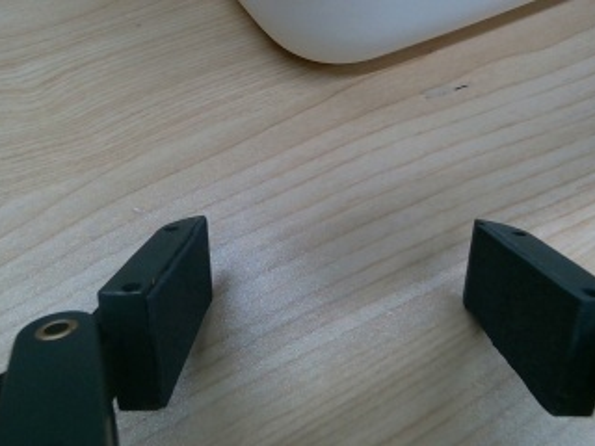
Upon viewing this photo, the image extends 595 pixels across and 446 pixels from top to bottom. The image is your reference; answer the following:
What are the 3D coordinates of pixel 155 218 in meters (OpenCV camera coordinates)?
(-0.042, -0.001, 0.118)

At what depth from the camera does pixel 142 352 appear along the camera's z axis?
6.6cm

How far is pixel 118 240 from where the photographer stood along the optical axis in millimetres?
115

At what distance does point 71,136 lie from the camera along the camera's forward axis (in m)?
0.133

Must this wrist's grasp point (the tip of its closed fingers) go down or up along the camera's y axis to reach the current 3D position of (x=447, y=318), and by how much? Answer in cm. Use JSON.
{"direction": "down", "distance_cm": 1.7}

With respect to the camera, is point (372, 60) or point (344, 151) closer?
point (344, 151)

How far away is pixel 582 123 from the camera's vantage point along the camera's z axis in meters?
0.137

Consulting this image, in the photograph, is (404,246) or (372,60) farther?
(372,60)

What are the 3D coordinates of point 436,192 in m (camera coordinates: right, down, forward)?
(0.042, -0.009, 0.123)

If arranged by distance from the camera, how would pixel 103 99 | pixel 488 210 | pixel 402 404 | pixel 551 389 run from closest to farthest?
pixel 551 389
pixel 402 404
pixel 488 210
pixel 103 99

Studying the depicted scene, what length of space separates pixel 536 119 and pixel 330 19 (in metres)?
0.078

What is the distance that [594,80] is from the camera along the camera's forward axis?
147mm

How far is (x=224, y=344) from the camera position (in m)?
0.101

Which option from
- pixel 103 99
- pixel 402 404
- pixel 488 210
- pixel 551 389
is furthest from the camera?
pixel 103 99

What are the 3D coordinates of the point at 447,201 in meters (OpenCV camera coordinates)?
(0.045, -0.006, 0.121)

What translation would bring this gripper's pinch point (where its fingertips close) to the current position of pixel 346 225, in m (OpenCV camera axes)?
(0.004, -0.007, 0.004)

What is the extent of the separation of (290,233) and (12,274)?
0.077 m

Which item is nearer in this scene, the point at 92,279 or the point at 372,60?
the point at 92,279

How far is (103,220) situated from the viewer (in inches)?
4.65

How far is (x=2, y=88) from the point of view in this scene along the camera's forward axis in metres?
0.144

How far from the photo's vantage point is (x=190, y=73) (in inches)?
5.81

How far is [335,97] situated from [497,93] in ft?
0.191

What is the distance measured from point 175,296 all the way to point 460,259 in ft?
0.256

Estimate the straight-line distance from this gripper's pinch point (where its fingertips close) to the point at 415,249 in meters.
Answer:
0.023

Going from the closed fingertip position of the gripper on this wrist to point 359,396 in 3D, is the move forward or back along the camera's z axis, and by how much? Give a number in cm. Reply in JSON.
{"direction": "back", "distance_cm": 1.8}

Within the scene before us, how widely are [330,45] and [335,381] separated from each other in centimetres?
10.4
